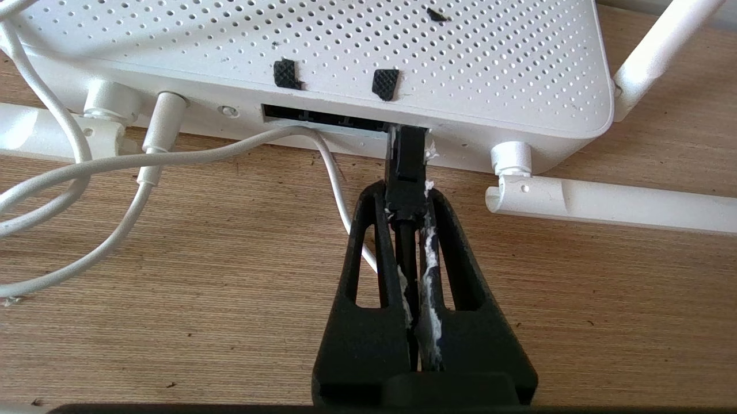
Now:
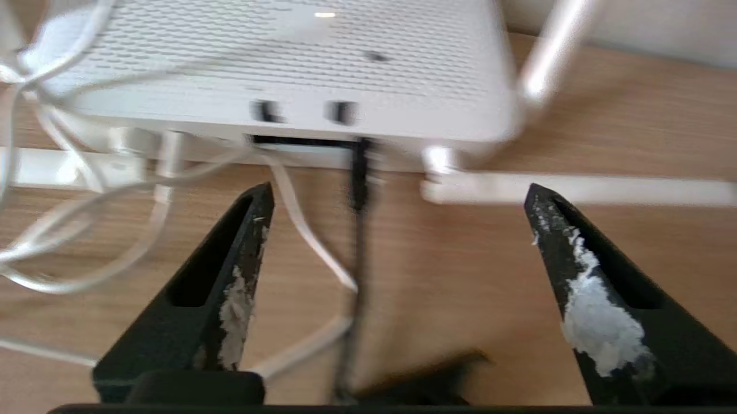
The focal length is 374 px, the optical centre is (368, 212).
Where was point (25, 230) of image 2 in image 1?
out of view
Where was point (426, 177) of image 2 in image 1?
[484, 178]
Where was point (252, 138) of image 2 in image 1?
[266, 109]
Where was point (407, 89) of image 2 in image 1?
[473, 60]
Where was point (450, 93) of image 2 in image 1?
[528, 70]
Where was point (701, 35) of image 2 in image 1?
out of view
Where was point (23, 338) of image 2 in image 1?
out of view
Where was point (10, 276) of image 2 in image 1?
out of view
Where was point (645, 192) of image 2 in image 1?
out of view
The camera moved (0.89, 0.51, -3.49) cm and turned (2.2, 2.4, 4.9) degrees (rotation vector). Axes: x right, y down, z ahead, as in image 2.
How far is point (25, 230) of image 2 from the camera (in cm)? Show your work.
Match in image 1: out of view, so can't triangulate
Depth: about 14.9 cm
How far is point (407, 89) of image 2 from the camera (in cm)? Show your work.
Match in image 1: (473, 60)
Lens distortion: small
Corrected for the turn = (473, 60) rotated by (-2.2, -2.4, -4.9) degrees = (443, 70)
Shift in x = 443 - 407 = 36 px
Pixels from centre = 443 - 368 = 75 px
Depth = (focal length * move right - pixels from centre * move ahead) / shift = (374 * 0.89 - 75 * (-3.49)) / 36 = (332.86 - (-261.75)) / 36 = 594.61 / 36 = 16.5 cm
